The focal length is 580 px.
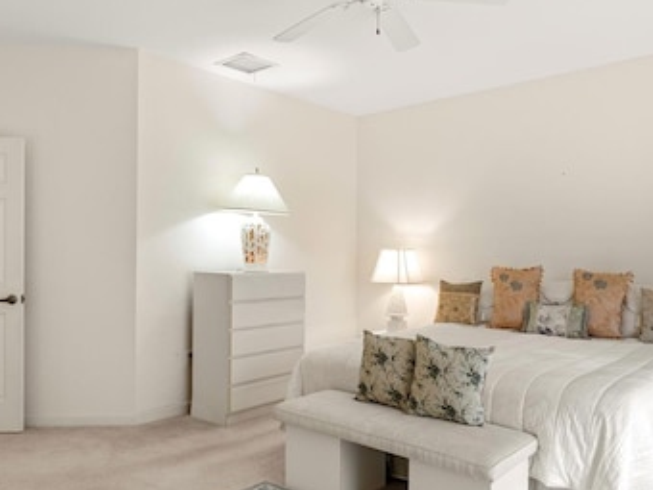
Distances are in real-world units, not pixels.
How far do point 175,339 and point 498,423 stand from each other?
8.67 ft

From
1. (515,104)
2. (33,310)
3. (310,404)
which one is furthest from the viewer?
(515,104)

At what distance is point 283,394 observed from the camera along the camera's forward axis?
15.0 ft

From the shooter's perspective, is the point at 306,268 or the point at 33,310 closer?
the point at 33,310

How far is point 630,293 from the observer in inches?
161

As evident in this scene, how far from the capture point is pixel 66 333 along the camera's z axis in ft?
13.4

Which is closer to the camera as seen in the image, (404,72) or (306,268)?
(404,72)

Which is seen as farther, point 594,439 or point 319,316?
point 319,316

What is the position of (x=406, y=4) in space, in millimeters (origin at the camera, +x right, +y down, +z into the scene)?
(465, -1398, 3412)

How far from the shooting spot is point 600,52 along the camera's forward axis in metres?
4.15

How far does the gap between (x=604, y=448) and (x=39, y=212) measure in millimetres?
3767

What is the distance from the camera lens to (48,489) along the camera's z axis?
2.98 meters

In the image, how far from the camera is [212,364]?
4.20 meters

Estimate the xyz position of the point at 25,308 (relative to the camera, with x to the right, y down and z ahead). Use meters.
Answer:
(-2.11, 0.45, 4.05)

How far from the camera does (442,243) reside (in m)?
5.37

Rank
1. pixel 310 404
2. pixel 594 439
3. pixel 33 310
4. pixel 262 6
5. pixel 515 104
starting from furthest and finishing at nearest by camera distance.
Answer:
pixel 515 104 → pixel 33 310 → pixel 262 6 → pixel 310 404 → pixel 594 439

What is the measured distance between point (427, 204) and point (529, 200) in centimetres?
100

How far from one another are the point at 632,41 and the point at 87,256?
13.2 feet

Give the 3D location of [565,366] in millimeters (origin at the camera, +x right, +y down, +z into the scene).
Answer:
(1234, 627, 2959)

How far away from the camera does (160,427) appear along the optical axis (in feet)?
13.3

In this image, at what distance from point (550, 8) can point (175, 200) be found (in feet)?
9.34

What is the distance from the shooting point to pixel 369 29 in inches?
147

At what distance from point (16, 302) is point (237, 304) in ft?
4.85
